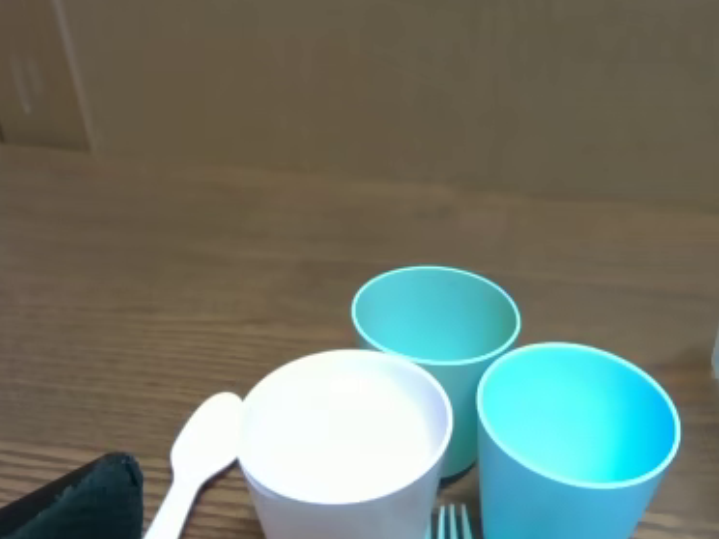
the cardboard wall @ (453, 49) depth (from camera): 54.8 centimeters
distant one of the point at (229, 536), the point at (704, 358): the point at (704, 358)
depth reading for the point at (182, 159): 67.0 centimeters
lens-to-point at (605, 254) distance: 49.6 centimeters
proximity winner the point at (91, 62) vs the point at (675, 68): the point at (675, 68)
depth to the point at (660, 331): 40.4 centimeters
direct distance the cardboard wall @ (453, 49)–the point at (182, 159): 29.8 centimeters
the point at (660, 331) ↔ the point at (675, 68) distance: 25.2 centimeters
